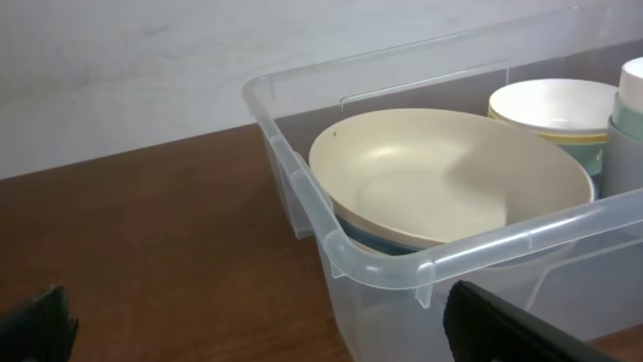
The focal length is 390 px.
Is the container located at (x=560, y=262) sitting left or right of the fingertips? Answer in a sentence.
Relative to the gripper, the container located at (x=560, y=262) is on the right.
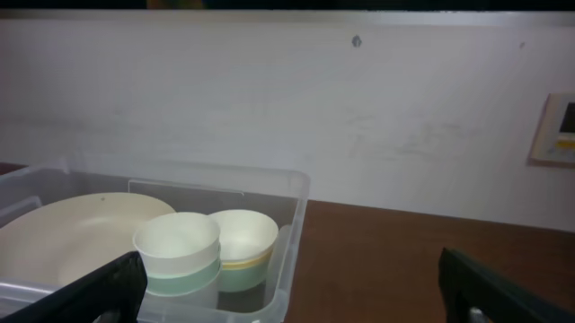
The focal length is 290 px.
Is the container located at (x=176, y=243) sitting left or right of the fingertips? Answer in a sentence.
Relative to the gripper, the container located at (x=176, y=243) is on the left.
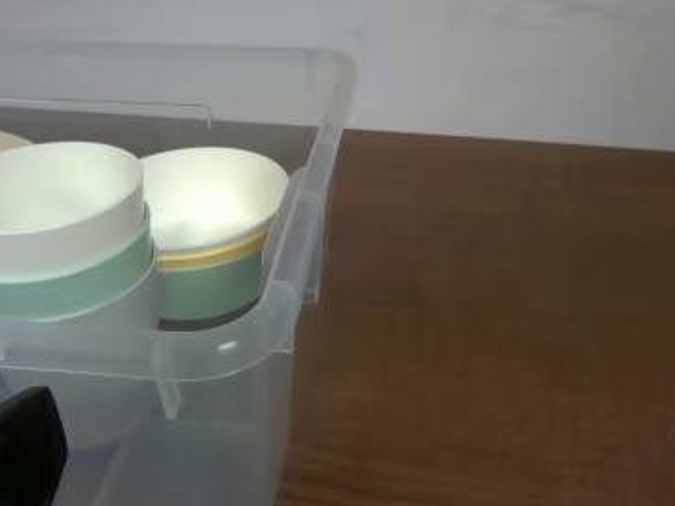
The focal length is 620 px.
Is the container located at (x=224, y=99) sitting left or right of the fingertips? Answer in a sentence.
Relative to the gripper, the container located at (x=224, y=99) is on the left.
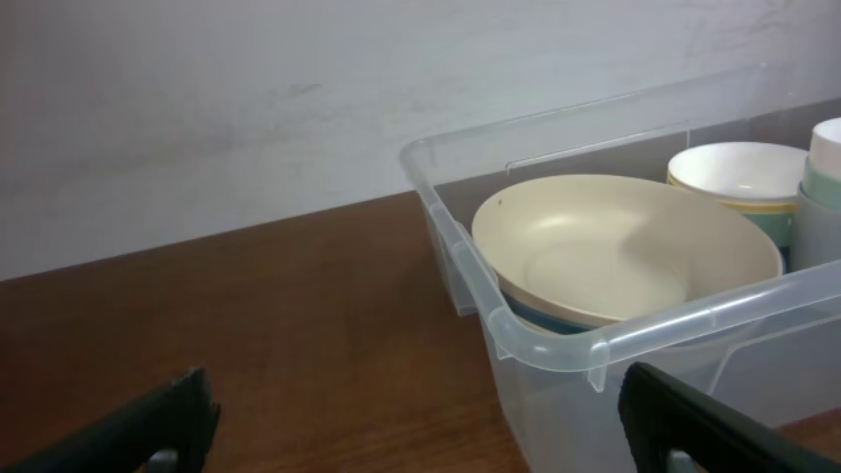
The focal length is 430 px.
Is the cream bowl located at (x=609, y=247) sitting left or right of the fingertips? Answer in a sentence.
Relative to the gripper, the cream bowl located at (x=609, y=247) is on the right.
